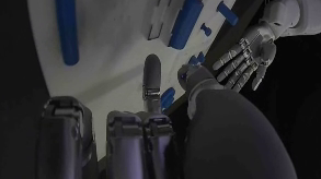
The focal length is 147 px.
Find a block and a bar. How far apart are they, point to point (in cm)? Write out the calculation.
Block: at (184, 21), depth ≈ 17.8 cm
Bar: at (66, 24), depth ≈ 7.9 cm
Difference in the image plane ≈ 9.2 cm
Depth difference = 17.8 − 7.9 = 9.9 cm
Distance = √(difference in the image plane² + depth difference²) = √(9.2² + 9.9²) = 13.5 cm
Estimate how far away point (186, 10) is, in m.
0.170
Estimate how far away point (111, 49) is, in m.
0.147
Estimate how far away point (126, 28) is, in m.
0.146
